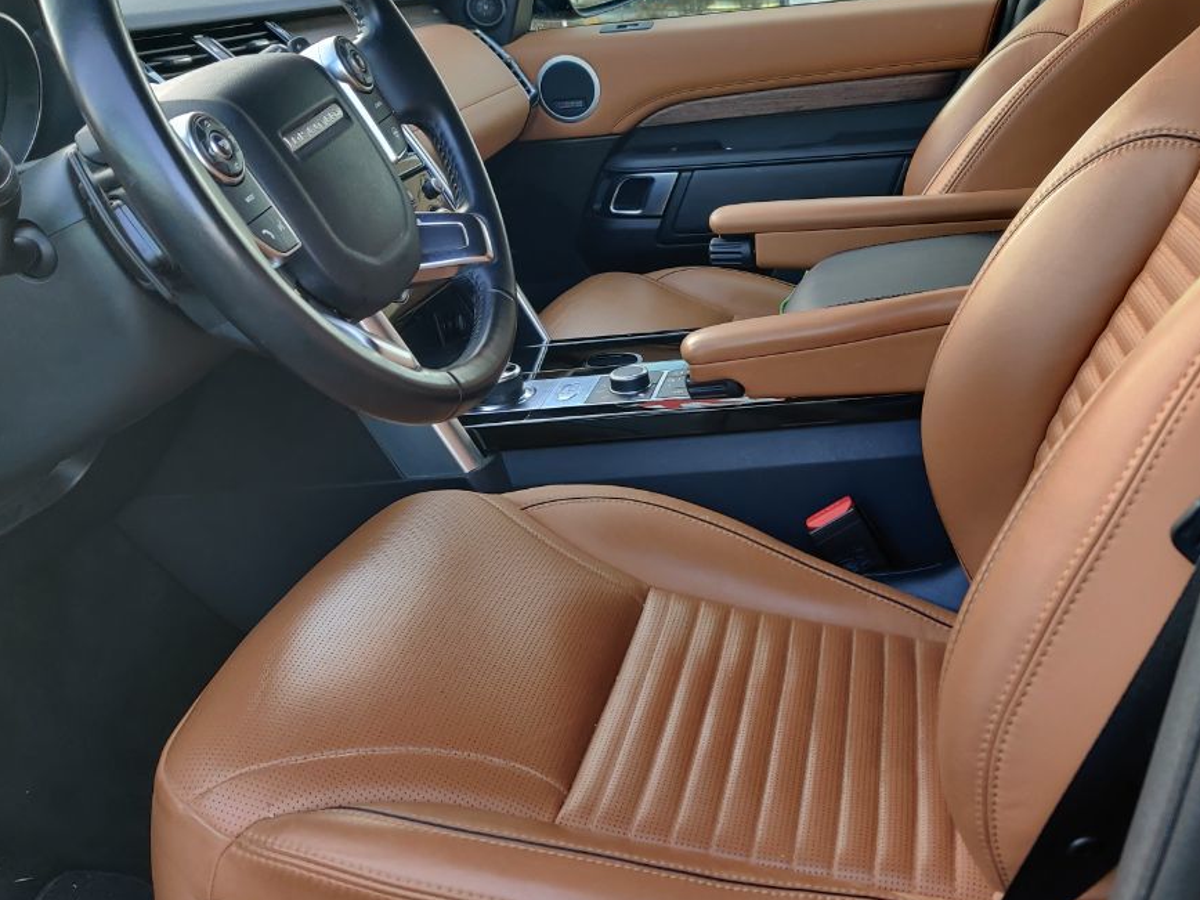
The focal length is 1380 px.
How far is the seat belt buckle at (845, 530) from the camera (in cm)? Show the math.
Endpoints: (831, 501), (872, 574)
True size ≈ 6.8 cm
Apparent size = √((872 - 831)² + (574 - 501)²) = 84 px
Depth = focal length · true size / apparent size = 1380 · 6.8 / 84 = 111.7 cm
